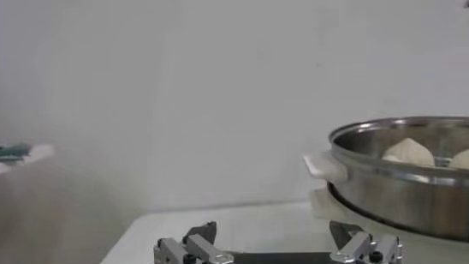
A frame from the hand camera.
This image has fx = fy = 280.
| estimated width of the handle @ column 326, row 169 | 0.043 m |
